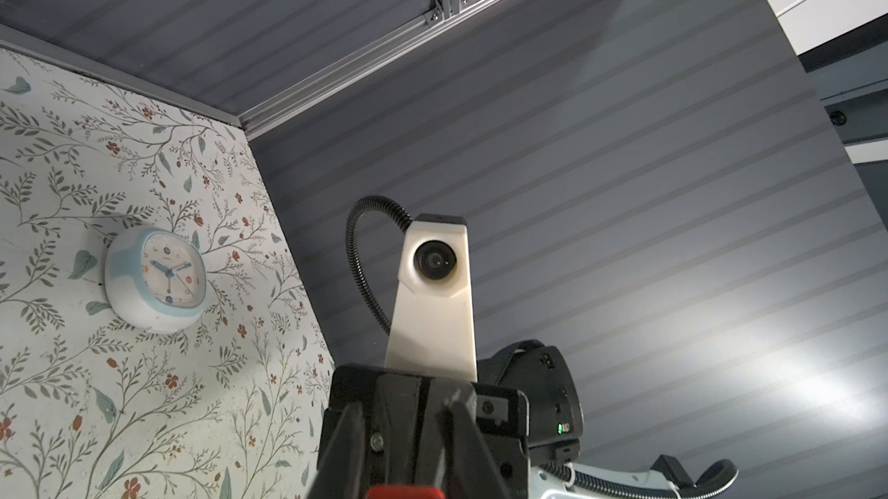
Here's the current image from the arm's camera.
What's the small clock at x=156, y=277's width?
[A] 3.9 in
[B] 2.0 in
A
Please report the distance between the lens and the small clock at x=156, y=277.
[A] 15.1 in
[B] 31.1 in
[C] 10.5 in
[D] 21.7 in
A
